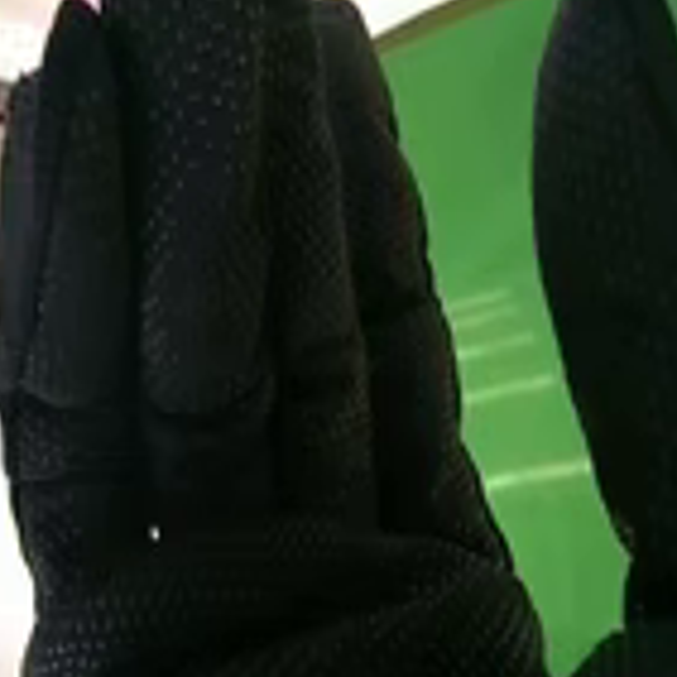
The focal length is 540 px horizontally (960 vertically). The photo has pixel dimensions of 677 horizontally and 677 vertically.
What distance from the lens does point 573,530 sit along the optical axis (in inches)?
48.31

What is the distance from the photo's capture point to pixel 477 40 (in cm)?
119.6

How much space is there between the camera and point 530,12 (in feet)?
3.88

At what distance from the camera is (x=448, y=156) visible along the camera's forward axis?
1221 millimetres

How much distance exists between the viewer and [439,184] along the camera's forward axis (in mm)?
1227

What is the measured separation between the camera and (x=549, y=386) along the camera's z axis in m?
1.22

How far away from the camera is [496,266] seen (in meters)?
1.22

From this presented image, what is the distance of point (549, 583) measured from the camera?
48.98 inches

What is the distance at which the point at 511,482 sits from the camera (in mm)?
1247
